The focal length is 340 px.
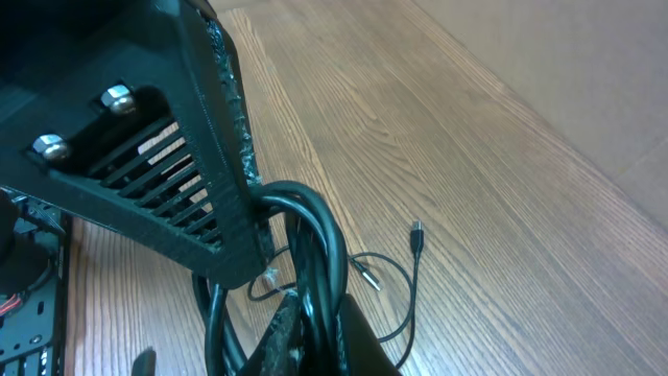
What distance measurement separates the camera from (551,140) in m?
0.539

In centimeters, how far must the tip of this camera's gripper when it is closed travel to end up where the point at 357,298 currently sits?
32.7

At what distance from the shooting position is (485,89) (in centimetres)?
61.6

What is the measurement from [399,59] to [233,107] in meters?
0.637

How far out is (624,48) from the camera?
43.0 cm

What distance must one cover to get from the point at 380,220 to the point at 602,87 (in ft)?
1.187

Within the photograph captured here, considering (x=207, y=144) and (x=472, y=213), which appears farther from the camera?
(x=472, y=213)

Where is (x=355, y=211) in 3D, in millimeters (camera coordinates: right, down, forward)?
(33, 35, 475)

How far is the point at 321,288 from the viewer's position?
91 millimetres

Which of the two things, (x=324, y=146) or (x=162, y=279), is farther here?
(x=324, y=146)

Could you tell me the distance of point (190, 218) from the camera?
0.100m

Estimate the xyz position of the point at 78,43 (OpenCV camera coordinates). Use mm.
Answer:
(-53, -30, 71)

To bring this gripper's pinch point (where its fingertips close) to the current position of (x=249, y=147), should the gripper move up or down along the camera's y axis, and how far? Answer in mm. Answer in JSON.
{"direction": "up", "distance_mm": 47}

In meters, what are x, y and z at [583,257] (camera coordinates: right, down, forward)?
(0.320, 0.090, 0.426)

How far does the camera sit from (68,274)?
43.0cm

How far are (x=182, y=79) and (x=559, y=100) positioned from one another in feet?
2.022

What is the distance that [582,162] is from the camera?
1.681 feet

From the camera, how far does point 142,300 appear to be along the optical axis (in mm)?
411

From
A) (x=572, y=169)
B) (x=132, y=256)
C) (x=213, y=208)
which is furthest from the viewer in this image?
(x=572, y=169)

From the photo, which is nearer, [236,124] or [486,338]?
[236,124]

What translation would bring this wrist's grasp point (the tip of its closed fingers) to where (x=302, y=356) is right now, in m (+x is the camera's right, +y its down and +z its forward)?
(-0.007, 0.006, -0.015)

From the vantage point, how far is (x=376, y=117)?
1.906ft

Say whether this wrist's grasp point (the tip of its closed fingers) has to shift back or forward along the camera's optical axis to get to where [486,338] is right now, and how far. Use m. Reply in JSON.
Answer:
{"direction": "forward", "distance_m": 0.281}

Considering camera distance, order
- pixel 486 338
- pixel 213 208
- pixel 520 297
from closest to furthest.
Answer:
pixel 213 208
pixel 486 338
pixel 520 297

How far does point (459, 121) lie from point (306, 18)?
437mm

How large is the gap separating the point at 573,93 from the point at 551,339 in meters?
0.361
